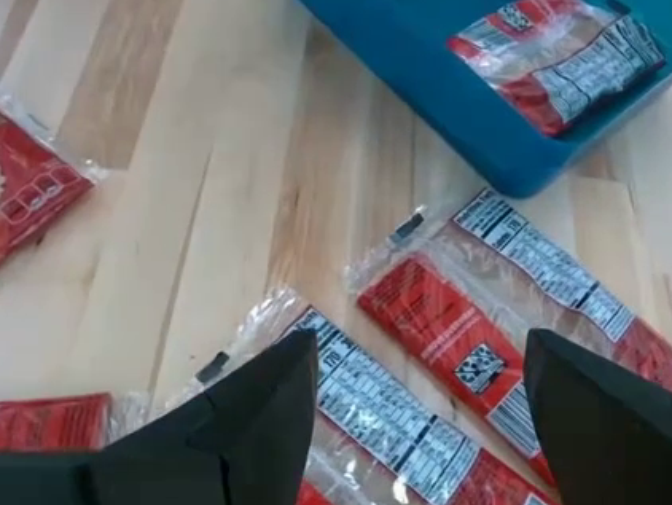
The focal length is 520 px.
Prompt: With the gripper held still, would the red popcorn bag at [558, 53] need to move right to line up with it? Return a boolean.
Response: False

Prompt: The barcode at [508, 418] right of hand? Return a boolean.
Response: True

Prompt: In this photo, which way must the barcode at [508, 418] travel vertically to reach the red popcorn bag at [558, 53]: up or down?
Response: Up.

Prompt: Is 2 inches forward too far, in the sense that the gripper's fingertips would go past the barcode at [508, 418]? Return a boolean.
Response: False

Prompt: Is it true that advancing the gripper 6.2 inches would make its fingertips undershoot the red popcorn bag at [558, 53]? Return a boolean.
Response: True

